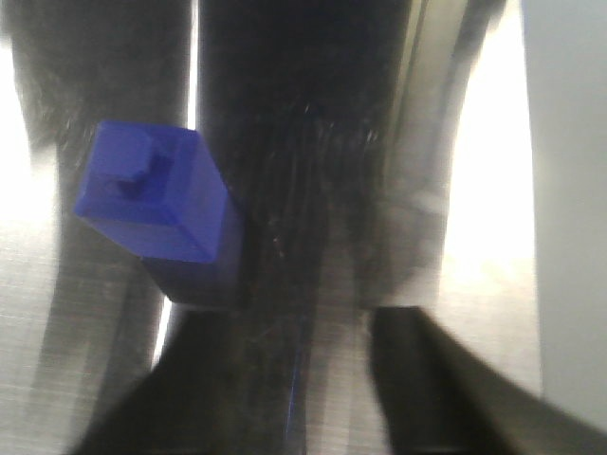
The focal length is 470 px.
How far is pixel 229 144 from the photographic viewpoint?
30.6 centimetres

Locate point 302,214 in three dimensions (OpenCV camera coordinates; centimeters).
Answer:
(0.0, 0.2, 28.6)

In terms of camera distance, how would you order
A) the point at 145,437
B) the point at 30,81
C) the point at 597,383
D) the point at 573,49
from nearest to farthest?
1. the point at 145,437
2. the point at 30,81
3. the point at 597,383
4. the point at 573,49

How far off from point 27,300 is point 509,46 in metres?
0.351

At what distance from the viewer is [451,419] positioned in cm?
7.4

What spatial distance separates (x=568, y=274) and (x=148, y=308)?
3.245 feet

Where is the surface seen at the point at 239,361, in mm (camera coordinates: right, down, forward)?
(-33, 80, 254)

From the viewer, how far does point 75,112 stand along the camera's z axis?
315 millimetres

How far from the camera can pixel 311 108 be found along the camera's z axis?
31.8 centimetres

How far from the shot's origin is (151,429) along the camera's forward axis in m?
0.070

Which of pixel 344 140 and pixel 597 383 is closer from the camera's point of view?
pixel 344 140

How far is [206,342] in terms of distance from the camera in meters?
0.092

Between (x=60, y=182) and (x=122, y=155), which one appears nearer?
(x=122, y=155)

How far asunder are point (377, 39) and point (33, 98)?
0.789 feet

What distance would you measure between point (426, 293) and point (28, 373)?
0.218m

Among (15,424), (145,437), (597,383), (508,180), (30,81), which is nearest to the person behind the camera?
(145,437)

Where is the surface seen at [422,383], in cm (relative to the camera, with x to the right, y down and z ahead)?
(2.1, 3.0, 8.4)

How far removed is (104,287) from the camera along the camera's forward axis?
0.879 ft

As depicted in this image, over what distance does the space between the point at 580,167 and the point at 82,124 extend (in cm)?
110.3

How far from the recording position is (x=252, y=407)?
9.64 inches

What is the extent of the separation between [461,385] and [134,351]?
218mm

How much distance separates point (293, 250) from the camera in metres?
0.277

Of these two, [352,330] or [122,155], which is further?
[352,330]
